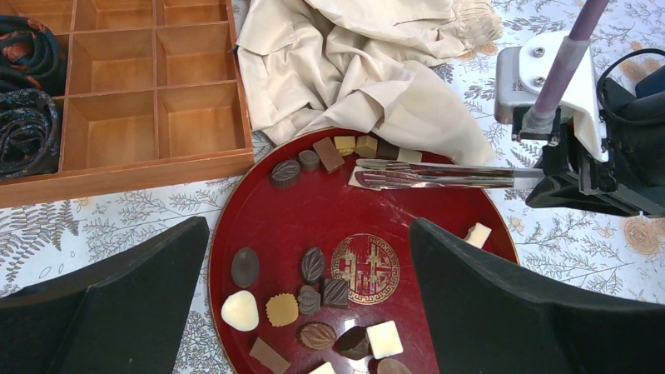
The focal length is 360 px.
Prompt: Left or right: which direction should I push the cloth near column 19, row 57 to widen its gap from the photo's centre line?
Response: left

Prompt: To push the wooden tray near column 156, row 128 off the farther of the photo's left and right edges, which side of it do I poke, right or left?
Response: left

